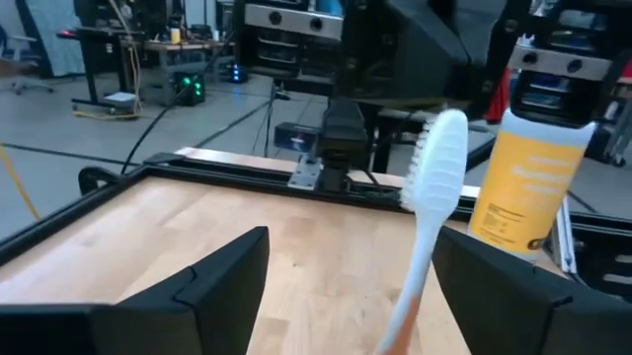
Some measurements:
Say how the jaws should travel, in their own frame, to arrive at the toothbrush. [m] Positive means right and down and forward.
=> 0.021, -0.025, -0.015
